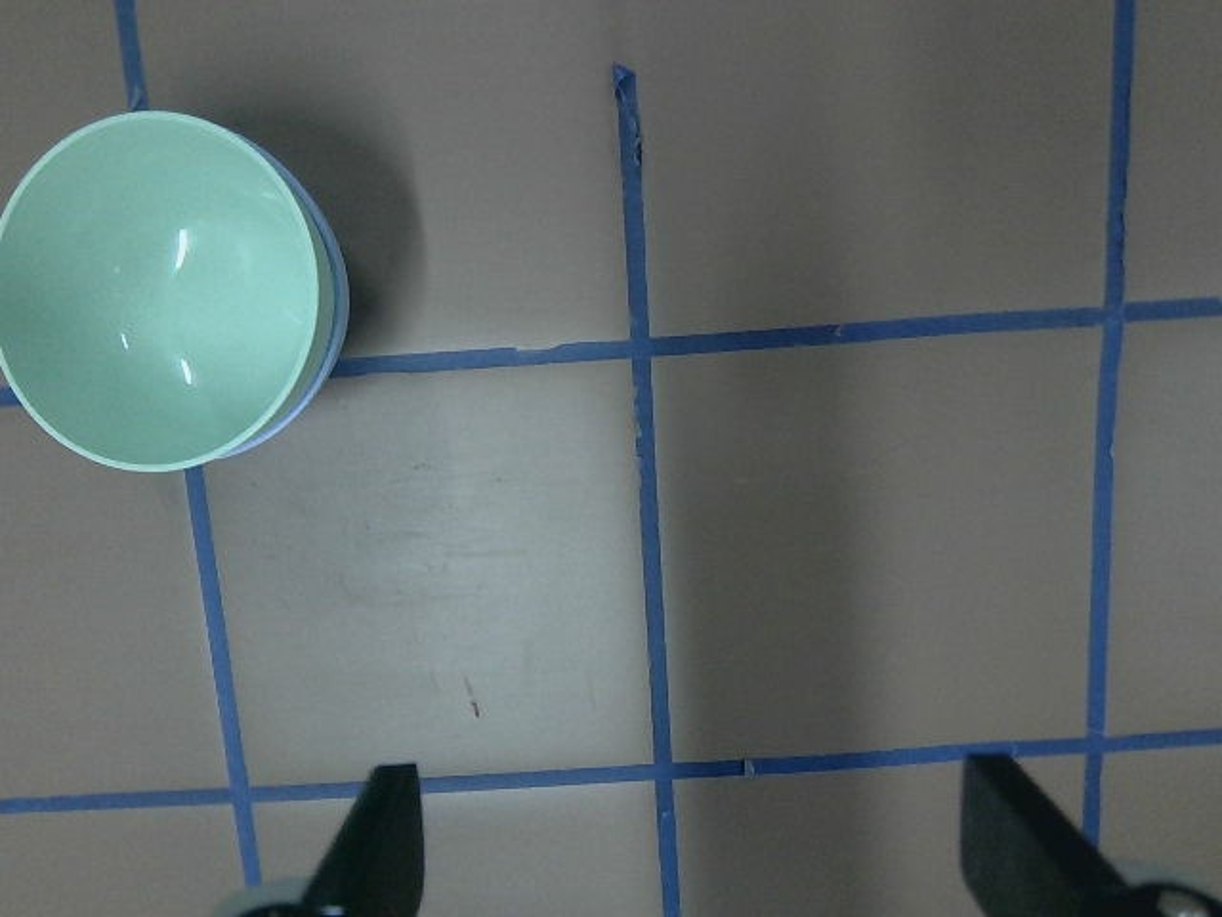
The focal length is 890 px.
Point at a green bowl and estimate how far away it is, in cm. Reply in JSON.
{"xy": [167, 272], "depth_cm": 43.5}
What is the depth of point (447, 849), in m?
0.50
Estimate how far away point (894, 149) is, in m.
0.43
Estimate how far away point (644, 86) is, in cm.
43.0
